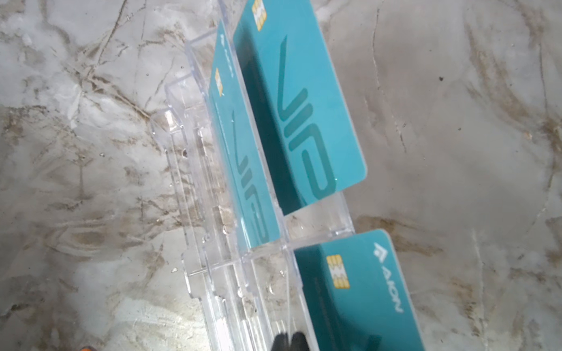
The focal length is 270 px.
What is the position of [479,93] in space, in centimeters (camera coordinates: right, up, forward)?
(13.4, 5.1, 18.1)

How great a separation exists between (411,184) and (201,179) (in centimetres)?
14.7

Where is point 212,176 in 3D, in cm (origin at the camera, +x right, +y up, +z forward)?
(-4.9, -0.1, 20.2)

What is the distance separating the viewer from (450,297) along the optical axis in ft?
0.538

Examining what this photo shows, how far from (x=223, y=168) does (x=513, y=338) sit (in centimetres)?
21.4

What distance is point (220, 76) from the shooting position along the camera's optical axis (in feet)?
0.425

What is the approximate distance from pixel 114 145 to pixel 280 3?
17.9 centimetres

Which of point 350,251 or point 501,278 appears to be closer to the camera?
point 350,251

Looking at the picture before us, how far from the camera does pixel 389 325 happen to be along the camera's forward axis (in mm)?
74

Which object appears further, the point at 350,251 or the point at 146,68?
the point at 146,68

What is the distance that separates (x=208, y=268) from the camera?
0.193 meters

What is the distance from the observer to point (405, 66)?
192mm

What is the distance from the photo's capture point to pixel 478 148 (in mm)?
175

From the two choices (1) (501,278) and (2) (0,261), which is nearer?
(1) (501,278)

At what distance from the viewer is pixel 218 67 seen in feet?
0.426

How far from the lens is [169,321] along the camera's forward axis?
0.627ft

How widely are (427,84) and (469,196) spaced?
0.076m
